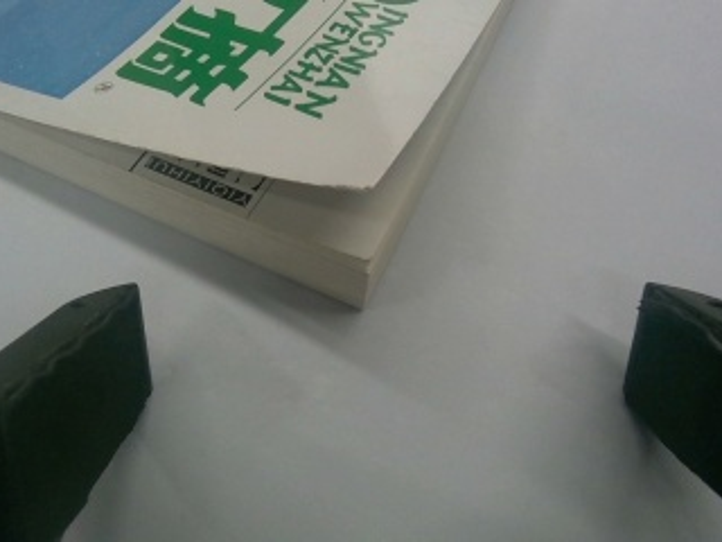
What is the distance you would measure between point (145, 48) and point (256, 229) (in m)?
0.051

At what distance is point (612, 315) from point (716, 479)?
40 millimetres

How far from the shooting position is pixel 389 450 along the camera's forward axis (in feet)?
0.299

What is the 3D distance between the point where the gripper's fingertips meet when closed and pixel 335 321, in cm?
1.5

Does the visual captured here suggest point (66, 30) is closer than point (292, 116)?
No

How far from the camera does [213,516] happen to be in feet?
0.281

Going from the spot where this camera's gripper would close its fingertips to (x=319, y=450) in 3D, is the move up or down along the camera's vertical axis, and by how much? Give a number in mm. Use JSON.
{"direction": "down", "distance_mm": 27}

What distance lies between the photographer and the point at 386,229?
0.299 feet

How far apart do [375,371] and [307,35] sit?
0.073 m

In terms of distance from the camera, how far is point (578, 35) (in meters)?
0.143

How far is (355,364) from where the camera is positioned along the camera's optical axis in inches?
3.87

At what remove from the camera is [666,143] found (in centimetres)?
12.6

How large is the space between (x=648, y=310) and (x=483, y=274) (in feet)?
0.118

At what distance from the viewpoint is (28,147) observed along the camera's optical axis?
110 mm

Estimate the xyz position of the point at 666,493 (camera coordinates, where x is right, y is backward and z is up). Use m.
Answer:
(0.055, -0.090, -0.040)

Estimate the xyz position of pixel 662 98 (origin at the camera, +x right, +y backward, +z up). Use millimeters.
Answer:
(80, -133, 46)

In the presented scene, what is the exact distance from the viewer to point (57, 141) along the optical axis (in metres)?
0.100

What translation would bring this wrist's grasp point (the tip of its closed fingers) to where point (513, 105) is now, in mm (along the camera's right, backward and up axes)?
(36, -18, 50)

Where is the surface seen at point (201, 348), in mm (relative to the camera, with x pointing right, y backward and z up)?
(-32, -99, -16)

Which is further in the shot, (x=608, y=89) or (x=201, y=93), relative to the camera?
(x=608, y=89)

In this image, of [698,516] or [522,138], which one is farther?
[522,138]

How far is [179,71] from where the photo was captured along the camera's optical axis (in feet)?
0.328

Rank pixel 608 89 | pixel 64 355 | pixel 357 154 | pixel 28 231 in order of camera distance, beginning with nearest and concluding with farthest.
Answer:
pixel 64 355
pixel 357 154
pixel 28 231
pixel 608 89

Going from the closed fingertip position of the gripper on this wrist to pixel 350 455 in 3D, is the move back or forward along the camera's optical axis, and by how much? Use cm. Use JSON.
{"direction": "back", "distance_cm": 2.2}

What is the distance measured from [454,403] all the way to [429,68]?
0.067 metres

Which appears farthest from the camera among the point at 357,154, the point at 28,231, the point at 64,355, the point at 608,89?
the point at 608,89

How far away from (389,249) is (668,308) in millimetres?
50
